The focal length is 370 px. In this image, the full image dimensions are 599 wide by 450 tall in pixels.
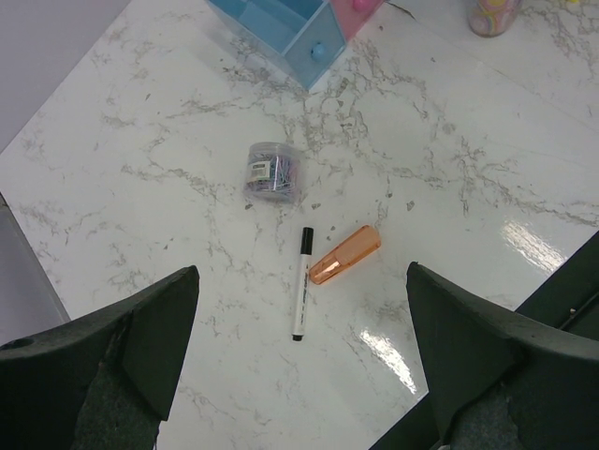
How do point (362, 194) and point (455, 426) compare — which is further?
point (362, 194)

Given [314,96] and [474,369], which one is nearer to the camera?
[474,369]

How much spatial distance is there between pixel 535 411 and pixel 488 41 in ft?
1.425

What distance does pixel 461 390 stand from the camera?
97mm

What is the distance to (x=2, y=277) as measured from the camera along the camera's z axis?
1.768 ft

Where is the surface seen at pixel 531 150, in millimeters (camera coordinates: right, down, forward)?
(225, -75, 361)

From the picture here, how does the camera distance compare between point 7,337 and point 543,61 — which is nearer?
point 543,61

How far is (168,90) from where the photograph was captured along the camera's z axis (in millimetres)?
527

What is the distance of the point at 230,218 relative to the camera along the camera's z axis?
17.83 inches

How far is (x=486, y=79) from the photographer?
0.388 metres

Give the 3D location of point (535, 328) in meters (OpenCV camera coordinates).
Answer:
(0.053, 0.023, 0.083)

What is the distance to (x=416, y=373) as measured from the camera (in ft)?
1.164

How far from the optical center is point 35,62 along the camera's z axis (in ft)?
1.856

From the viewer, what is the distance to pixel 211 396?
1.363 ft

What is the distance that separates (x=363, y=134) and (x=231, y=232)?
19.5 cm

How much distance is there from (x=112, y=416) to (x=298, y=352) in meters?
0.326

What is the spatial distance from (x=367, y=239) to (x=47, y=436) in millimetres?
335

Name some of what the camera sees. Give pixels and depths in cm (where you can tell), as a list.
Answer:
- orange stick (345, 256): 38.5 cm
- clear-blue clip (272, 172)
- black pen (299, 296): 39.5 cm
